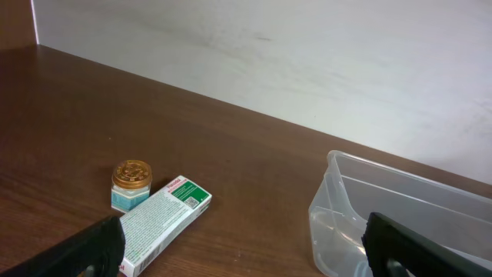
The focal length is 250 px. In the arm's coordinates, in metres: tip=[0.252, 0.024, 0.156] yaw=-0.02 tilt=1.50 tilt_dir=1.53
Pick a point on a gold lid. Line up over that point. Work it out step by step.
Gold lid: at (132, 173)
Where the gripper would land: below the picture
Offset right in the picture ~ -0.092 m
Offset up in the picture ~ 0.145 m
Picture right, in the arm's axes = (cos(yaw), sin(yaw)) = (cos(-0.02), sin(-0.02)) = (1.000, -0.020)
Picture up, in the arm's axes = (-sin(yaw), cos(yaw)) = (0.020, 1.000)
Move = offset right * picture right + offset up * picture up = -0.092 * (1.000, -0.020) + 0.145 * (0.020, 1.000) = (-0.089, 0.147) m
Target = tip + move = (0.252, 0.024) + (-0.089, 0.147) = (0.163, 0.171) m
Distance to move = sqrt((-0.089)**2 + 0.147**2) = 0.172 m
Lined up already (within 0.02 m)? 0.172 >= 0.02, so no
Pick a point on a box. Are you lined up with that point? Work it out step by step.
Box: at (154, 222)
Where the gripper would land: below the picture
Offset right in the picture ~ -0.054 m
Offset up in the picture ~ 0.107 m
Picture right, in the arm's axes = (cos(yaw), sin(yaw)) = (cos(-0.02), sin(-0.02)) = (1.000, -0.020)
Picture up, in the arm's axes = (-sin(yaw), cos(yaw)) = (0.020, 1.000)
Move = offset right * picture right + offset up * picture up = -0.054 * (1.000, -0.020) + 0.107 * (0.020, 1.000) = (-0.052, 0.108) m
Target = tip + move = (0.252, 0.024) + (-0.052, 0.108) = (0.200, 0.132) m
Distance to move = sqrt((-0.052)**2 + 0.108**2) = 0.120 m
Lined up (within 0.02 m)? 0.120 >= 0.02, so no
